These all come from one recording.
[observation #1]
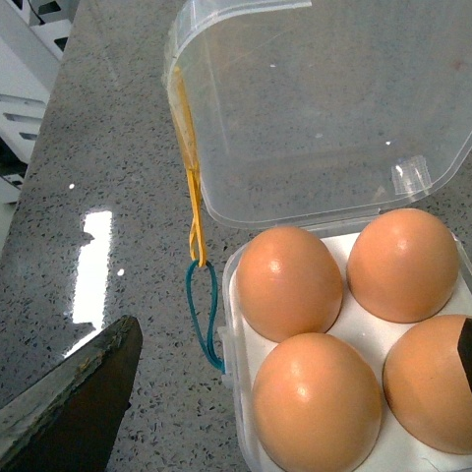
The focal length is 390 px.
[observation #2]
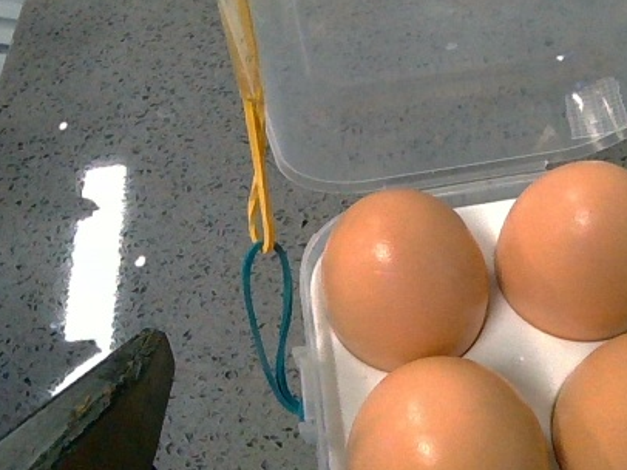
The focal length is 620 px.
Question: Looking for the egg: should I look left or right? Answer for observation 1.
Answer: right

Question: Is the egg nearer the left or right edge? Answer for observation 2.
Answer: right

